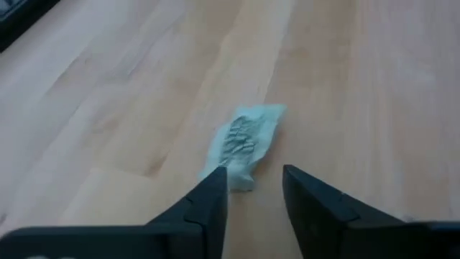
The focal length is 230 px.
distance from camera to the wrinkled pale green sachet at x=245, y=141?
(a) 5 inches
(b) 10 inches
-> a
